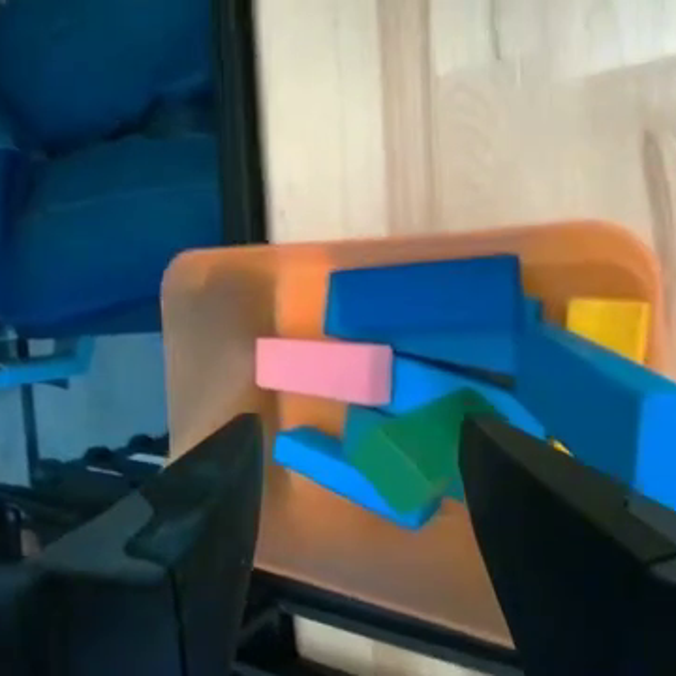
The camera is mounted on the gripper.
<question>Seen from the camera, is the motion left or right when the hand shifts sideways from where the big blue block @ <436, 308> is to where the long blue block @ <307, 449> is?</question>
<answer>left</answer>
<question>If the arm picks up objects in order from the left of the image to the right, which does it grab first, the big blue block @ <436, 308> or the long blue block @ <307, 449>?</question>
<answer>the long blue block</answer>
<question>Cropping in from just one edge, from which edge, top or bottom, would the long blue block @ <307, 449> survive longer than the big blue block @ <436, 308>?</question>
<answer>top</answer>
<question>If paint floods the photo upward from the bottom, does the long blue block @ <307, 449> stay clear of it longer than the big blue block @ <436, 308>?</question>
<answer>no</answer>
